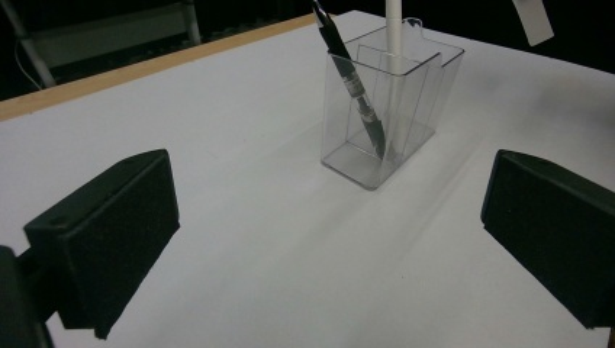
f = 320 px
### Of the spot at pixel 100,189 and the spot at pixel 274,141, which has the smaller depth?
the spot at pixel 100,189

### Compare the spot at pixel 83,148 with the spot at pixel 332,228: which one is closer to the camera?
the spot at pixel 332,228

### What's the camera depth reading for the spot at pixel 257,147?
approximately 30.8 centimetres

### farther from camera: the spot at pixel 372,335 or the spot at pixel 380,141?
the spot at pixel 380,141

